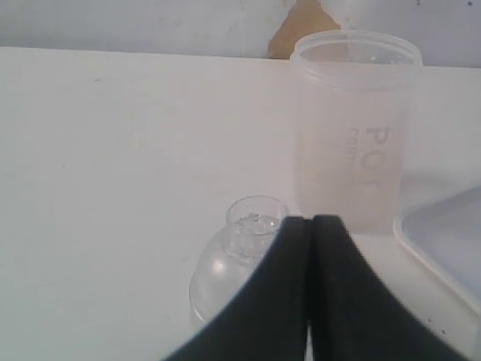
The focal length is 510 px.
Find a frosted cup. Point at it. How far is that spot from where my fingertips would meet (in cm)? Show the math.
Where the fingertips would meet: pixel (309, 244), depth ≈ 12.0 cm
Frosted cup: pixel (356, 78), depth ≈ 34.9 cm
Ahead = object depth - fingertip depth = 34.9 - 12.0 = 22.9 cm
Right of the fingertips ≈ 3.5 cm
Down from the fingertips ≈ -5.2 cm
Distance = √(ahead² + right² + down²) = √(22.9² + 3.5² + (-5.2)²) = 23.7 cm
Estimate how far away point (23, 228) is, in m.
0.392
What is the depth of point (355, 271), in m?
0.089
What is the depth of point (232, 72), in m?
0.651
